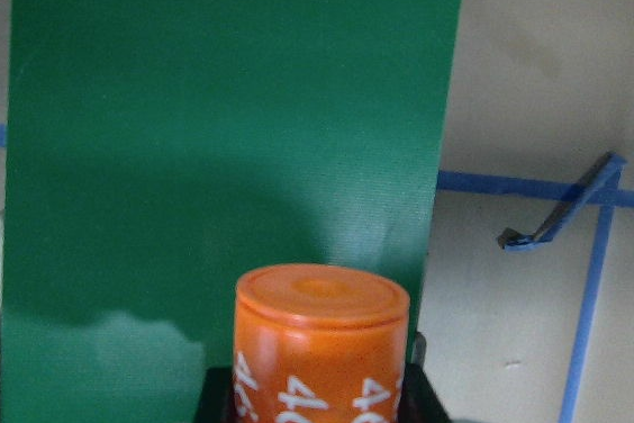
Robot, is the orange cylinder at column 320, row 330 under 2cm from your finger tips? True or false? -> false
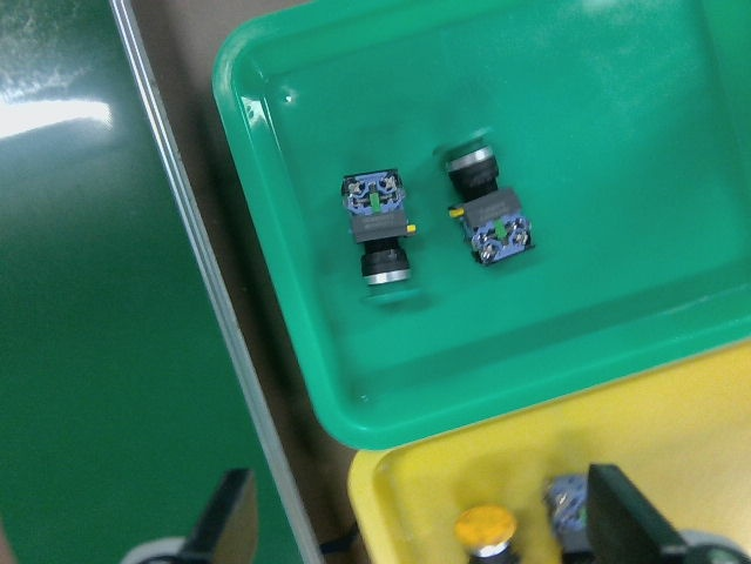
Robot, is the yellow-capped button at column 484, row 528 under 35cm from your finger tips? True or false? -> true
